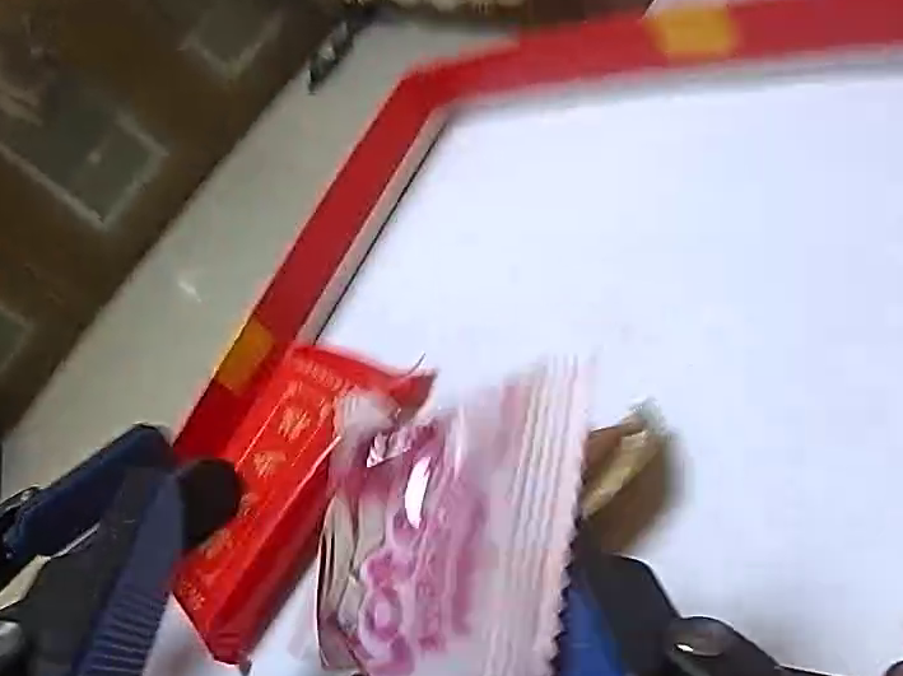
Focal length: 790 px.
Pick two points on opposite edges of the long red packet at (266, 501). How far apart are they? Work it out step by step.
Actual span: about 9.6 cm
Endpoints: (189, 615), (364, 360)
Span in pixels = sqrt((364 - 189)^2 + (615 - 360)^2) = 309 px
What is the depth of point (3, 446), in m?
3.04
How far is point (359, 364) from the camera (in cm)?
24.6
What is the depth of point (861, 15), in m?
0.16
